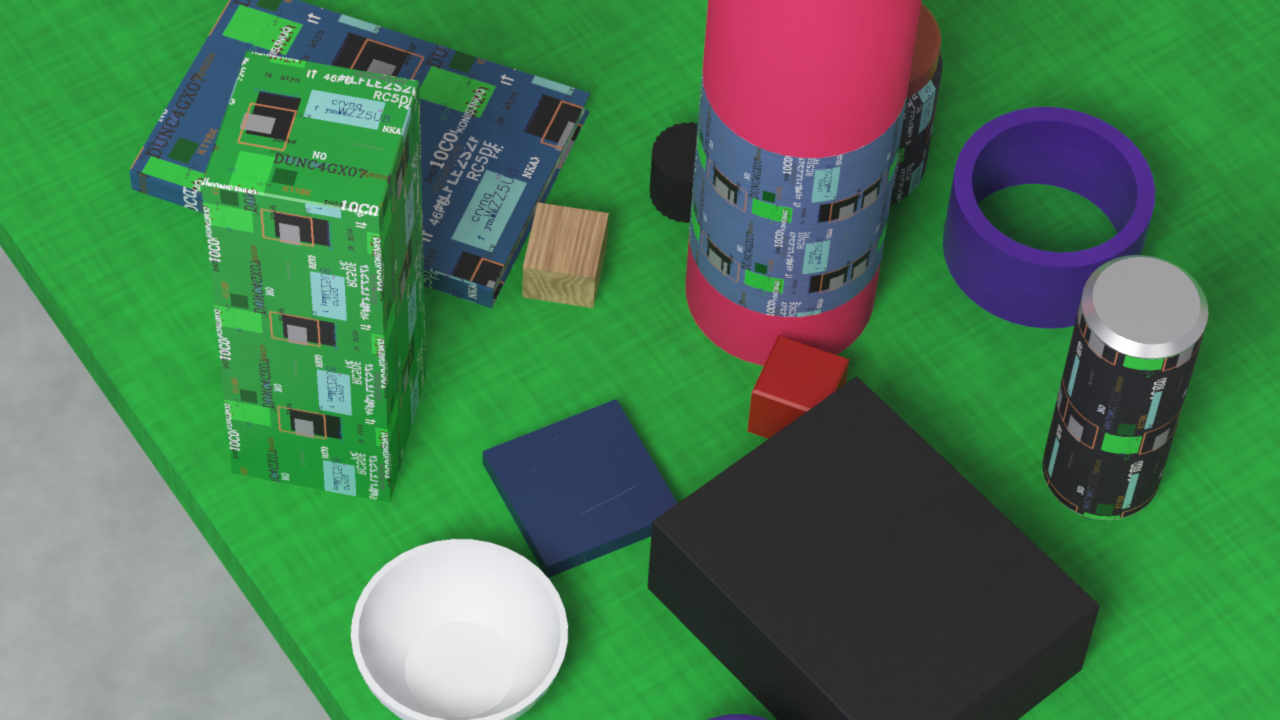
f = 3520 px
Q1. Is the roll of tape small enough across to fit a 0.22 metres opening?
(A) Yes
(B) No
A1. A

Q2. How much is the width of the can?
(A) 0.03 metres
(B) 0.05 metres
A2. B

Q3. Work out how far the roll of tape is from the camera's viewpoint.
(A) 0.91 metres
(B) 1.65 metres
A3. B

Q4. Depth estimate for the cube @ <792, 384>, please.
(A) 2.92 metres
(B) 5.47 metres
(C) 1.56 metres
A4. C

